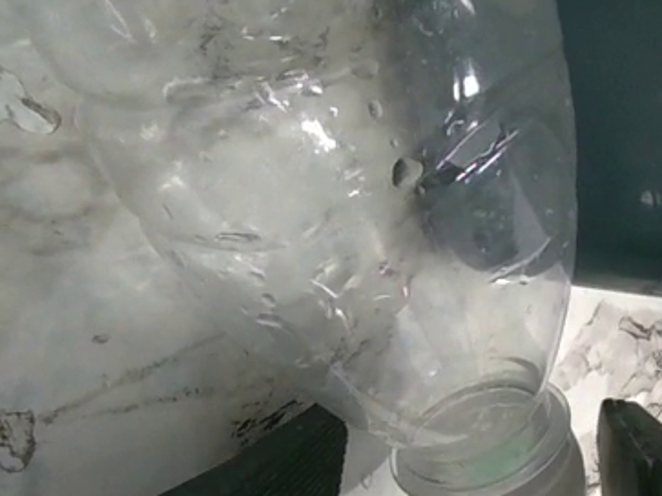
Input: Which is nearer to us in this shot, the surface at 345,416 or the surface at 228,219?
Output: The surface at 228,219
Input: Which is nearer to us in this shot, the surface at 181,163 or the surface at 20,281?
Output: The surface at 181,163
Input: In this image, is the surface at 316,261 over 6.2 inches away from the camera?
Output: No
